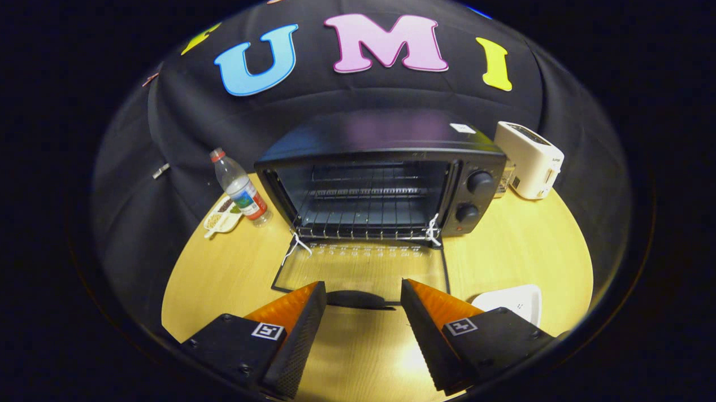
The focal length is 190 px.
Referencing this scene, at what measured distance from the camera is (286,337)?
0.06m

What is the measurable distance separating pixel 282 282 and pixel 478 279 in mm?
344

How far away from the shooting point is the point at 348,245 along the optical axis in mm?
322

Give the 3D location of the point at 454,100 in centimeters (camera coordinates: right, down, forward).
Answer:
(31.1, -38.4, 46.3)

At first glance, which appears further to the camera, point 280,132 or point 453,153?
point 280,132

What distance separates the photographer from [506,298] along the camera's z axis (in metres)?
0.19

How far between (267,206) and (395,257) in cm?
30.6

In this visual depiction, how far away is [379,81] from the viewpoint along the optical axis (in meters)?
0.44

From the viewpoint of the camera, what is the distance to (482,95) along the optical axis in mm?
428

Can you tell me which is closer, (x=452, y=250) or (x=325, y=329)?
(x=325, y=329)

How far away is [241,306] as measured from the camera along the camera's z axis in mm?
248

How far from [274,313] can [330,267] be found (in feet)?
0.73

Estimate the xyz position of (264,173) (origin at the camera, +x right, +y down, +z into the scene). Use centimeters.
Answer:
(-13.3, -4.6, 23.8)

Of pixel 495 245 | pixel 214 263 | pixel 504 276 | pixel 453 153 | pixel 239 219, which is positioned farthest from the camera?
pixel 239 219

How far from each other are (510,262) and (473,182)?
206mm

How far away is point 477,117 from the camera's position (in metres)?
0.49

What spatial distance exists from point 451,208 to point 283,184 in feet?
0.86

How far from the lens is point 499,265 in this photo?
9.41 inches

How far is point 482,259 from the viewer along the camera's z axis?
0.842 ft

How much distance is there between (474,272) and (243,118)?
0.80 metres

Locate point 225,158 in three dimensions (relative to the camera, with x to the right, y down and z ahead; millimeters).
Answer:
(-256, -96, 281)

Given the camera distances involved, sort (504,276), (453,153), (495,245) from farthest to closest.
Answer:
(495,245) > (504,276) > (453,153)

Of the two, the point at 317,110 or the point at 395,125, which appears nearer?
the point at 395,125
